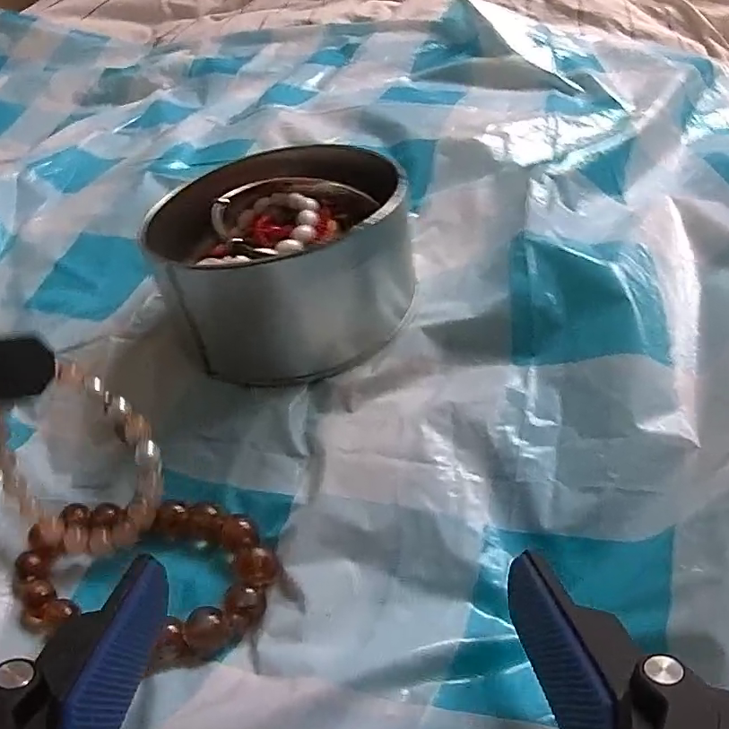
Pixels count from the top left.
The width across the round tin works out to 9 centimeters.
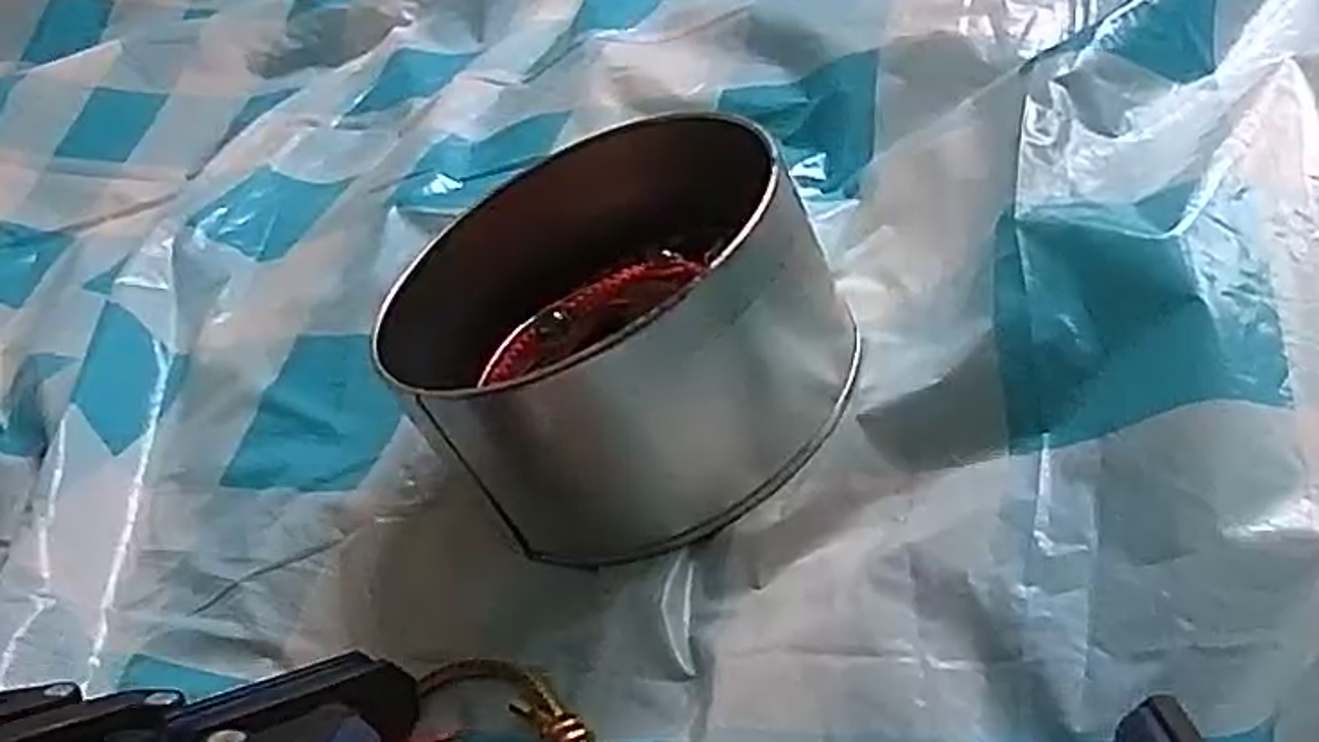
The width across the metal cup works out to 9 centimeters.
